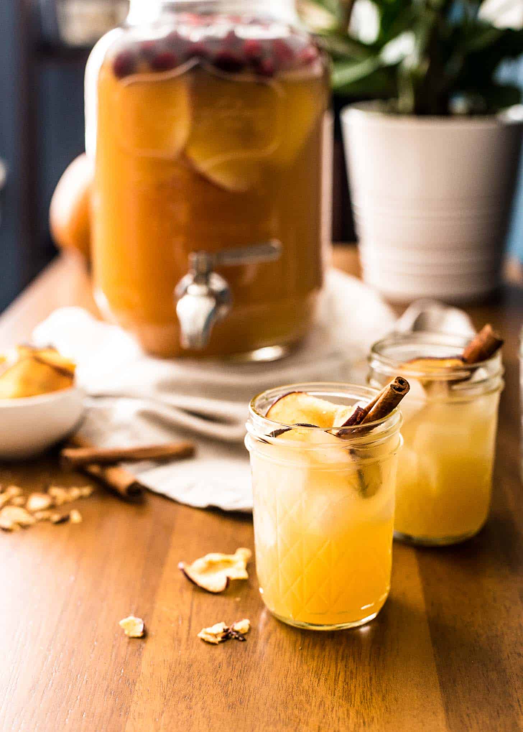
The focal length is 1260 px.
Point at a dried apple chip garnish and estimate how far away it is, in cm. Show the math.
Location: (217, 569)
Opposite edges: (185, 576), (250, 557)
Apparent span = sqrt((250 - 185)^2 + (576 - 557)^2) = 68 px
Actual span ≈ 3.2 cm
Distance from the camera = focal length * actual span / apparent span = 1260 * 3.2 / 68 = 59.3 cm
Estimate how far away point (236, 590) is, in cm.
59.2
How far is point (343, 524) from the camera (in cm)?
54.8
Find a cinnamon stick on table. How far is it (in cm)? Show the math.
Location: (124, 454)
Opposite edges: (61, 458), (193, 449)
Apparent span = sqrt((193 - 61)^2 + (458 - 449)^2) = 132 px
Actual span ≈ 7.3 cm
Distance from the camera = focal length * actual span / apparent span = 1260 * 7.3 / 132 = 69.7 cm
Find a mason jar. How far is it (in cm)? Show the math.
Location: (322, 511)
Opposite edges: (318, 383), (327, 629)
Apparent span = sqrt((327 - 318)^2 + (629 - 383)^2) = 246 px
Actual span ≈ 10.8 cm
Distance from the camera = focal length * actual span / apparent span = 1260 * 10.8 / 246 = 55.3 cm
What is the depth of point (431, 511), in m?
0.613
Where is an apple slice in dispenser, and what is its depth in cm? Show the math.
Location: (232, 128)
Opposite edges: (231, 191), (234, 75)
Apparent span = sqrt((234 - 231)^2 + (191 - 75)^2) = 116 px
Actual span ≈ 6.6 cm
Distance from the camera = focal length * actual span / apparent span = 1260 * 6.6 / 116 = 71.7 cm
